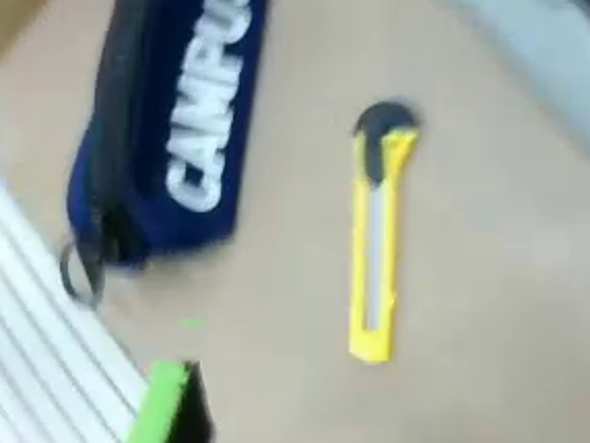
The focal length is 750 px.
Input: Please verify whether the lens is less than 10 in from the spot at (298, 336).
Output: No.
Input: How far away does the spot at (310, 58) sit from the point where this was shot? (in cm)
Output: Roughly 44.7 cm.
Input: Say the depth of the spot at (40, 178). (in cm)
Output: Roughly 51.0 cm.
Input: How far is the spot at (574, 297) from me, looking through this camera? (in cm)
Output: Roughly 37.7 cm.
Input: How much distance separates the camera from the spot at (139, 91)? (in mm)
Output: Roughly 390 mm.
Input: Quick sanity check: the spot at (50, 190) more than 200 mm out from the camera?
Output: Yes.
